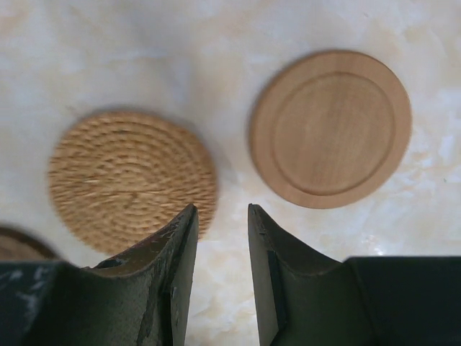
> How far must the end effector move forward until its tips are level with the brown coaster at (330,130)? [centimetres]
4 centimetres from the fingertips.
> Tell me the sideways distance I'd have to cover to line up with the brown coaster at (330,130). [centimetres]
From here, 6 centimetres to the right.
